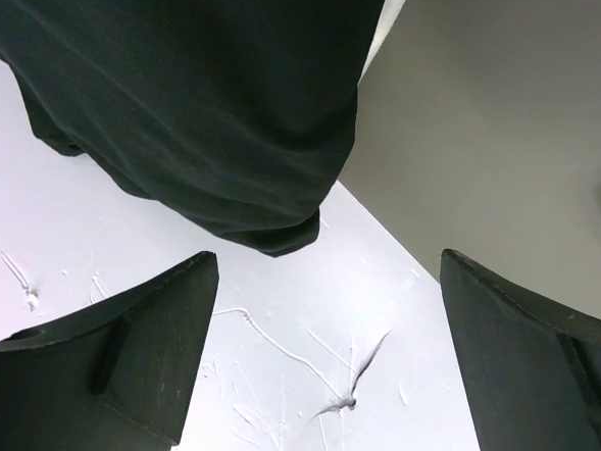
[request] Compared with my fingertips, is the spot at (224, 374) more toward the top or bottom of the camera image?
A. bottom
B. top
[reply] A
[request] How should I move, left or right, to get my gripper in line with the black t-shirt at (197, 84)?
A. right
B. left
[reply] B
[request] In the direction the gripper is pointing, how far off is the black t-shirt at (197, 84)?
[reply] 0.027 m.
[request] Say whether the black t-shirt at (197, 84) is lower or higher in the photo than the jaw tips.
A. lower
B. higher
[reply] B
